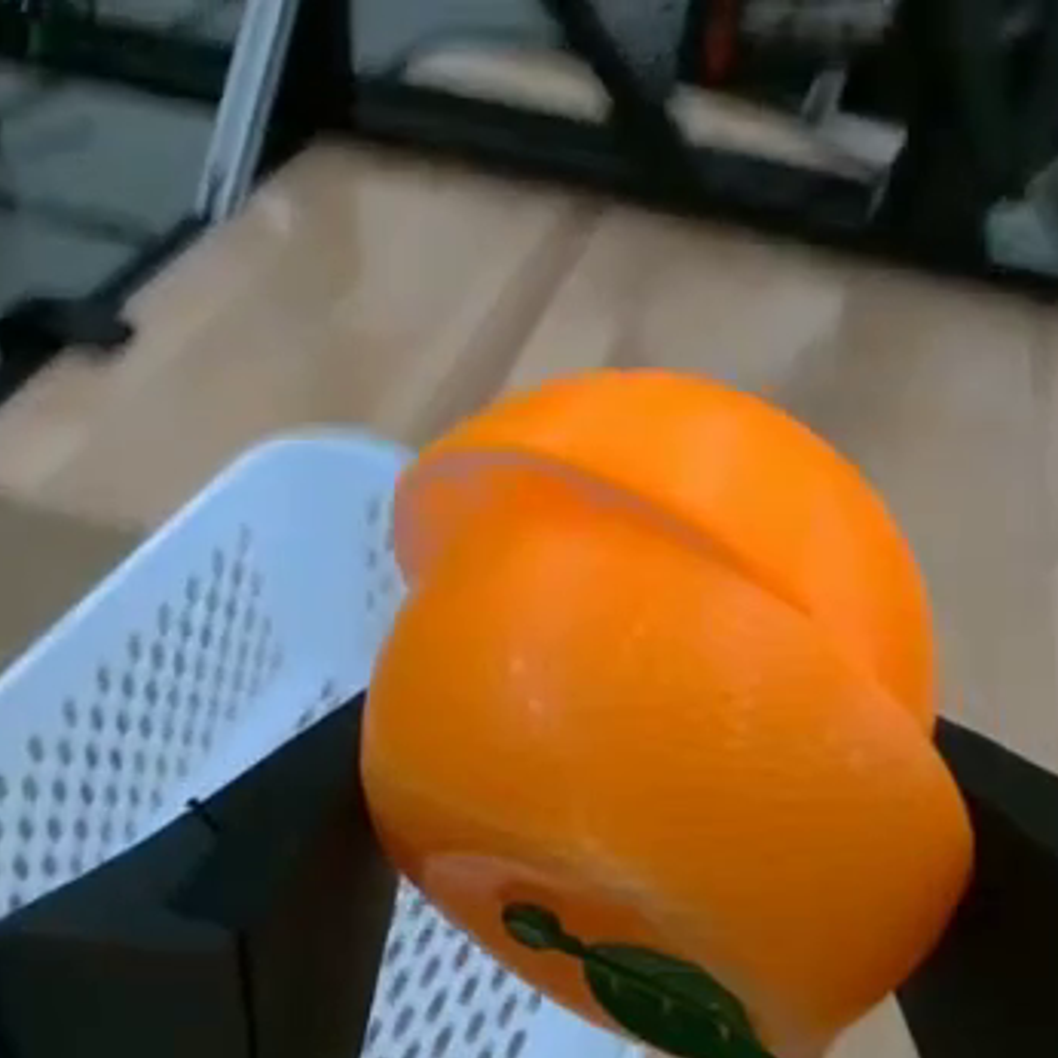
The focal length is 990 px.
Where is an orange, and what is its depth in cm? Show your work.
Location: (668, 710)
Edges: (374, 677), (937, 754)
Apparent span = √((937 − 374)² + (754 − 677)²) = 568 px
True span ≈ 4.3 cm
Distance from the camera = focal length × true span / apparent span = 990 × 4.3 / 568 = 7.5 cm
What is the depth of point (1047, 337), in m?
0.48
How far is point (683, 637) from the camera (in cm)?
7.1
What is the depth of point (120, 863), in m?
0.07
